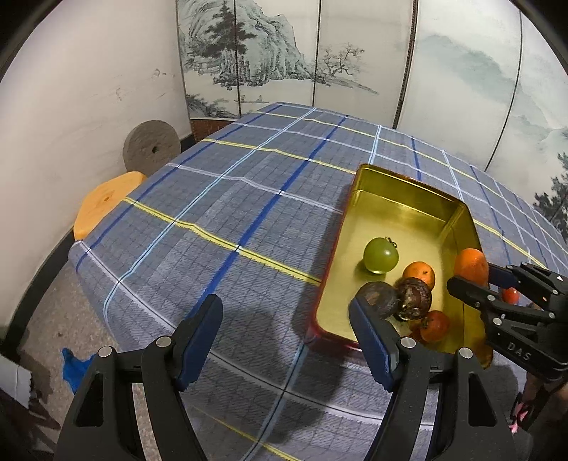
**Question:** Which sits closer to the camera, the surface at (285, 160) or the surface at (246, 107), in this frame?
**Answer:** The surface at (285, 160).

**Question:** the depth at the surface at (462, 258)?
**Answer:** 142 millimetres.

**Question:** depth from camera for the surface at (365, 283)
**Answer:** 188 millimetres.

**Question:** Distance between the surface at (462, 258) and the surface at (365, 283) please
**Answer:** 96 millimetres.

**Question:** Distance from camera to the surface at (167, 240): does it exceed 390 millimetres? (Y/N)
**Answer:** N.

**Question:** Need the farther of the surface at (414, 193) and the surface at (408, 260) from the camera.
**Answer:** The surface at (414, 193).

